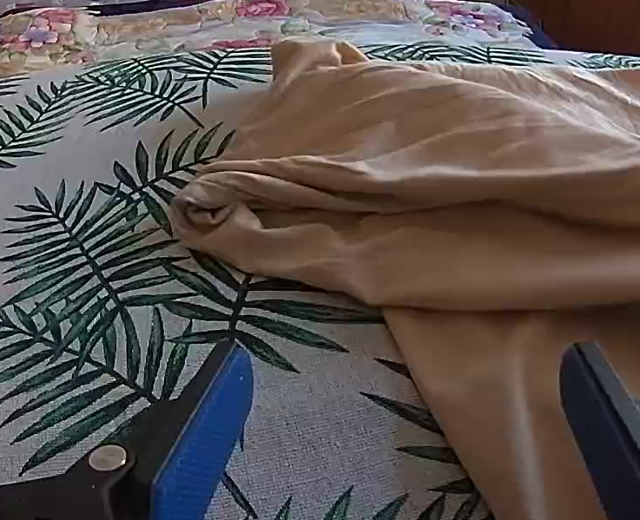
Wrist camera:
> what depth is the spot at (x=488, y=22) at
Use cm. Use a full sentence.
Relative to the camera, the spot at (x=488, y=22) sits at a depth of 128.0 cm.
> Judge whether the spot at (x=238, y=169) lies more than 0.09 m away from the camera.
yes
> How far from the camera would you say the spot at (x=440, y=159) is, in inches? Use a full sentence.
The depth of the spot at (x=440, y=159) is 8.5 in.
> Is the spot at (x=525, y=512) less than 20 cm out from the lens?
yes
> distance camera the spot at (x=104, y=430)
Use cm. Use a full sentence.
Along the camera's viewing axis, the spot at (x=104, y=430) is 14.7 cm out.
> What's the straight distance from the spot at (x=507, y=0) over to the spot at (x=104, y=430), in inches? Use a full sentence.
The actual distance between the spot at (x=507, y=0) and the spot at (x=104, y=430) is close to 92.0 in.
